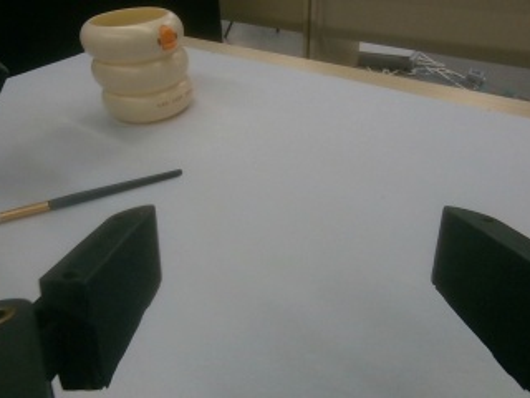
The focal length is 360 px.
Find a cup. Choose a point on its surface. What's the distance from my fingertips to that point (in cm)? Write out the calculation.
Where the fingertips would meet: at (291, 219), depth ≈ 11.2 cm
Cup: at (130, 37), depth ≈ 33.8 cm
Ahead = object depth - fingertip depth = 33.8 - 11.2 = 22.6 cm
Right of the fingertips ≈ -13.4 cm
Down from the fingertips ≈ -15.9 cm
Straight-line distance = sqrt(ahead^2 + right^2 + down^2) = sqrt(22.6^2 + (-13.4)^2 + (-15.9)^2) = 30.7 cm
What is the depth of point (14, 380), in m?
0.046
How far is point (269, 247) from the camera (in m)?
0.249
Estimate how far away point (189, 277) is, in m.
0.232
